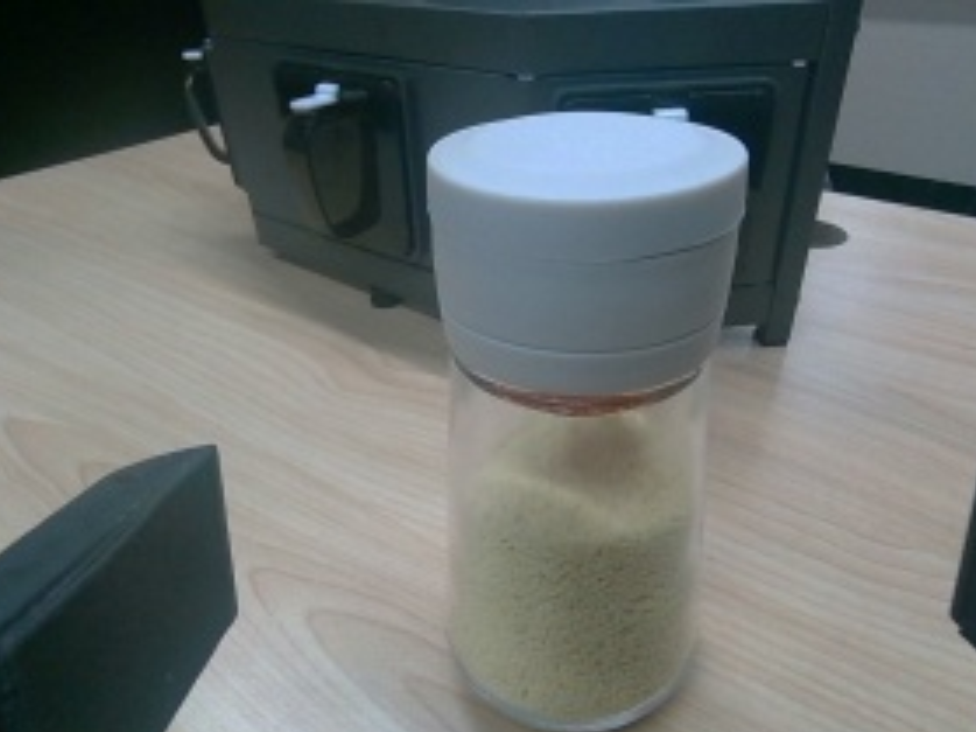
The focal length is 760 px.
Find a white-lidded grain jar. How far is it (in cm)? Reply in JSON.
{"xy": [582, 201], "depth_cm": 13.5}
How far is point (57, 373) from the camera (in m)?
0.397
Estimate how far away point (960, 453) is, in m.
0.327
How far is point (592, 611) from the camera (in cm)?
19.0
